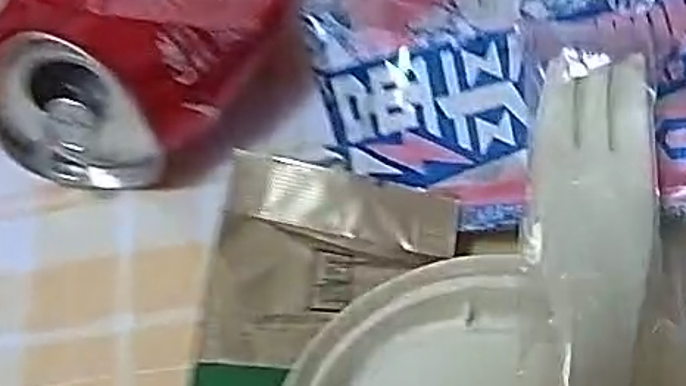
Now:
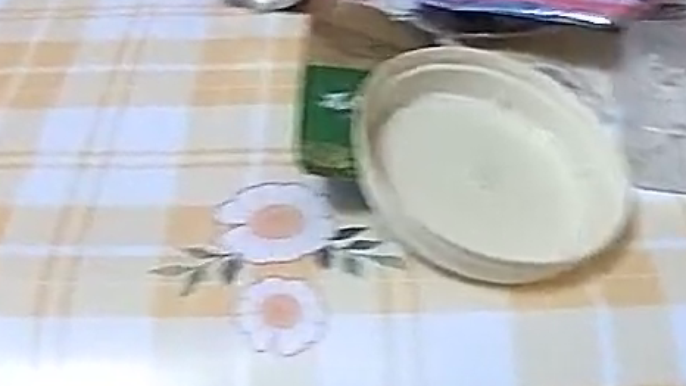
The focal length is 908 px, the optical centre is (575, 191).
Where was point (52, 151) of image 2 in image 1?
out of view
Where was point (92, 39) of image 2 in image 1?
out of view
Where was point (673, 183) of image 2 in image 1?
out of view
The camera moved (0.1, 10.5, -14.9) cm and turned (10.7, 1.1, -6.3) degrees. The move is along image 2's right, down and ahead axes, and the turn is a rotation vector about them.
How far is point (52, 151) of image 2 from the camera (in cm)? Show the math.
Match in image 1: out of view, so can't triangulate
Depth ≈ 28.1 cm
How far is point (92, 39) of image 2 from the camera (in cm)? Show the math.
Match in image 1: out of view, so can't triangulate
Depth ≈ 33.7 cm
